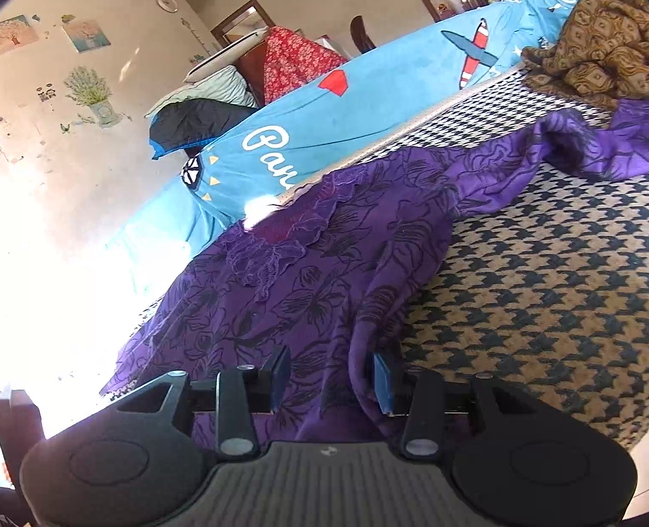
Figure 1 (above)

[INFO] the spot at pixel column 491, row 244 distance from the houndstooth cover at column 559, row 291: 76 mm
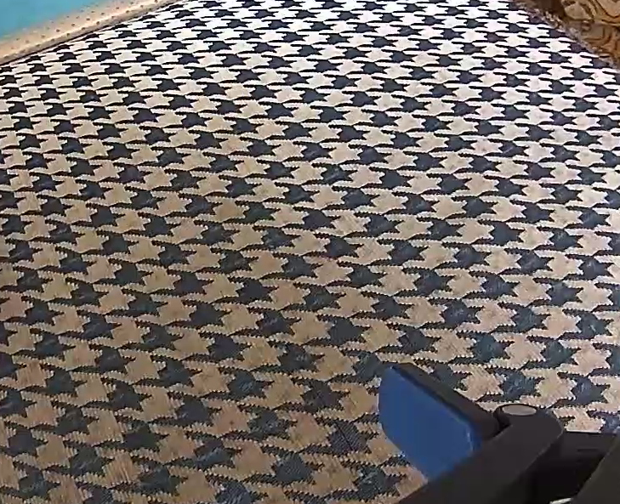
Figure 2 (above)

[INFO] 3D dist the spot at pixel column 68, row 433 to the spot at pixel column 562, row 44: 407 mm
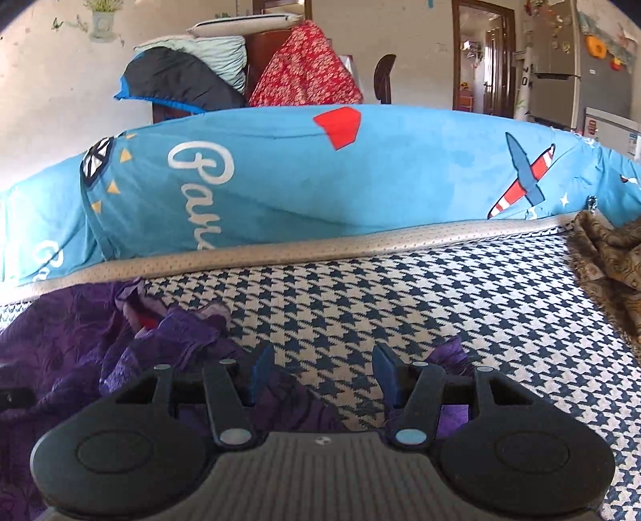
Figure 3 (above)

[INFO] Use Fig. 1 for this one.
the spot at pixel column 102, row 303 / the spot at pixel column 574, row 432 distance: 884 mm
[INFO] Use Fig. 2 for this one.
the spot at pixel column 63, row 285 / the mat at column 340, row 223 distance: 145 mm
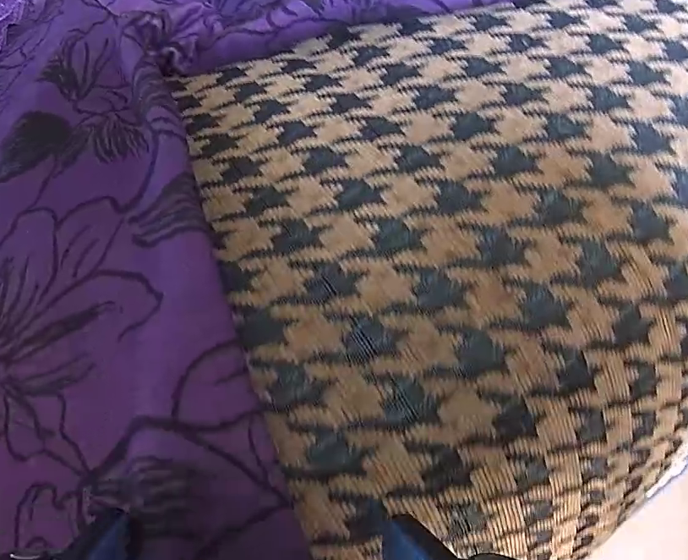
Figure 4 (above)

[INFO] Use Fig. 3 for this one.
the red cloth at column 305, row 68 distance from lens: 898 mm
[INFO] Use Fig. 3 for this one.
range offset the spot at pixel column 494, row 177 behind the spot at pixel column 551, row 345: 156 mm
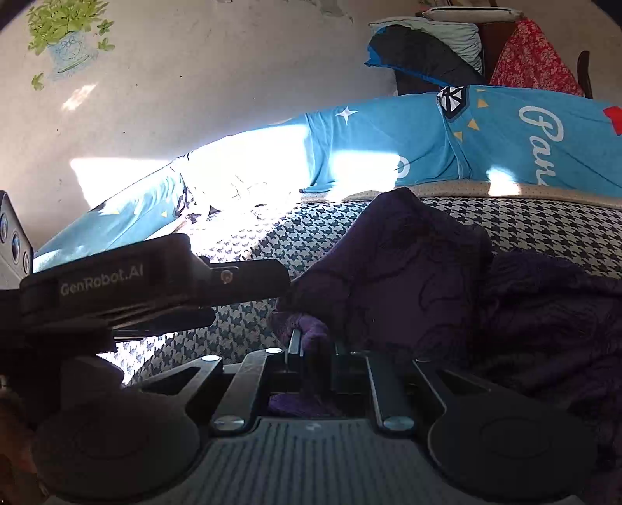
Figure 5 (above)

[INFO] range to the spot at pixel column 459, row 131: 401 mm
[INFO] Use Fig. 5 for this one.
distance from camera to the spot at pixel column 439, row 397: 63 mm
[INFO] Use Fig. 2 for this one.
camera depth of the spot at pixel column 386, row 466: 238 mm
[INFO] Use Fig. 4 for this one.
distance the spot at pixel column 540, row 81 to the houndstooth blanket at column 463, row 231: 77 mm
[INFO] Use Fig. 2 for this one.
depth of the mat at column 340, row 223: 326 mm
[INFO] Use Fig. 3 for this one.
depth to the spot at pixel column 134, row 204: 318 mm
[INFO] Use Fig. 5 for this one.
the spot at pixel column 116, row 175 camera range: 750 mm
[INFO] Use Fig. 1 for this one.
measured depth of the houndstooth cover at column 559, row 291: 164 mm
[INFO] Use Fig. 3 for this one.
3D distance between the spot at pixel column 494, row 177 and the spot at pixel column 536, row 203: 105 mm
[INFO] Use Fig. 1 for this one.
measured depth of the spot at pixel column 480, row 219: 261 mm
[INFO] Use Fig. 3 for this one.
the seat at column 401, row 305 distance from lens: 277 mm
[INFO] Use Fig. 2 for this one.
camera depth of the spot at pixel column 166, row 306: 296 mm
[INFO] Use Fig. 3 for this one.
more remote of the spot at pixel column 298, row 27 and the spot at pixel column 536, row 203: the spot at pixel column 298, row 27
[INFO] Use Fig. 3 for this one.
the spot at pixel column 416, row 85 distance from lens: 2888 mm
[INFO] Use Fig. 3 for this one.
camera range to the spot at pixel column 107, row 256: 331 mm
